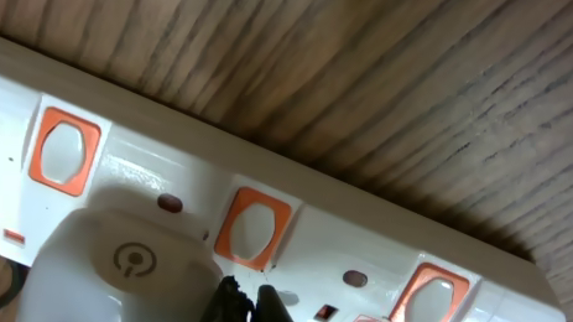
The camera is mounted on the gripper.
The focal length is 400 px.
depth of the point at column 521, row 280
A) 5.8 cm B) 2.8 cm C) 25.5 cm D) 12.2 cm
Answer: D)
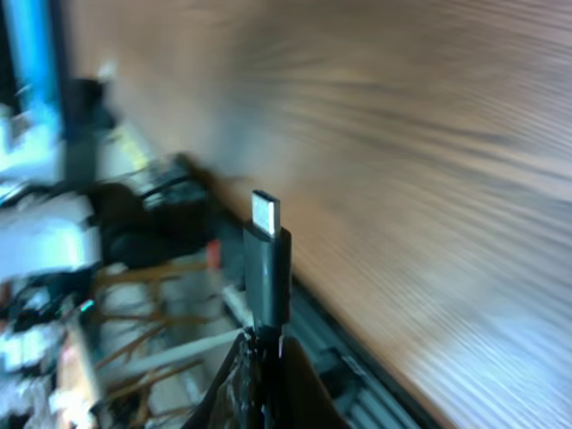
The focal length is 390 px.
depth of the point at column 277, row 124
A) 20.0 cm B) 9.9 cm C) 40.4 cm
Answer: C)
